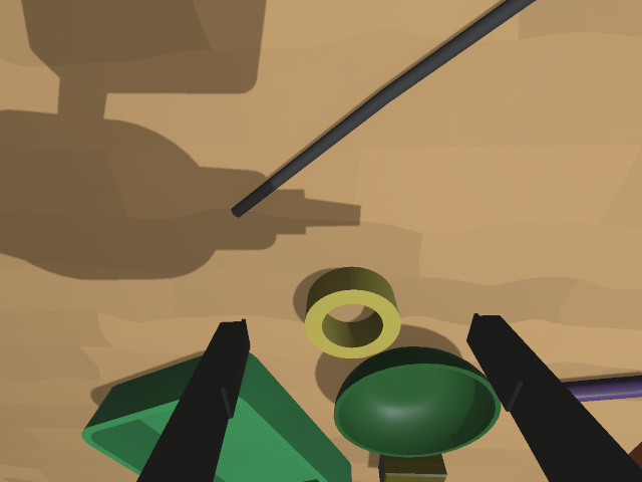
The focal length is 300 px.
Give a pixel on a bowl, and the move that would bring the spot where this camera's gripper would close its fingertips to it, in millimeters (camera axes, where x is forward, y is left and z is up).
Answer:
[415,403], offset (132, -57, -90)

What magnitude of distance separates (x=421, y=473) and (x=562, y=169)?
0.764 feet

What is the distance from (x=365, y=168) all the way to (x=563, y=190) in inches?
3.55

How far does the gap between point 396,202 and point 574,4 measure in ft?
0.294

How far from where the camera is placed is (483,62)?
0.113 metres

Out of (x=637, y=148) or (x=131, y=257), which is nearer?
(x=637, y=148)

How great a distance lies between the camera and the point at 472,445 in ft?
0.820

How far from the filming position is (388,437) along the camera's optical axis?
21.1 centimetres

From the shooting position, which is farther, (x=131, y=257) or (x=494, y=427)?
(x=494, y=427)

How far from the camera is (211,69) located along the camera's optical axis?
0.117 m

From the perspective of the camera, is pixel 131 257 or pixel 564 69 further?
pixel 131 257

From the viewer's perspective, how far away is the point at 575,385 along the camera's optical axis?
0.198 metres

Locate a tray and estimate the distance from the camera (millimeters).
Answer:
(242, 435), 249 millimeters

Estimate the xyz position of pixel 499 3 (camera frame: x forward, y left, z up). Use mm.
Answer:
(104, -61, 82)

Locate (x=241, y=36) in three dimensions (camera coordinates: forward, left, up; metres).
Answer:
(0.112, 0.029, 0.075)

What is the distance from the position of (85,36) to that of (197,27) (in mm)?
43

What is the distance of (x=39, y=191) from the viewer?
14.6cm

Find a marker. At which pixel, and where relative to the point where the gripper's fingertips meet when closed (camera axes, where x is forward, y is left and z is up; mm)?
(606, 389), offset (110, -171, -70)

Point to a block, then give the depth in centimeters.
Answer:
[411, 469], 23.4 centimeters

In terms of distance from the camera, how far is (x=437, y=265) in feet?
0.526

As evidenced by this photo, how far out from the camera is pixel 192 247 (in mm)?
160
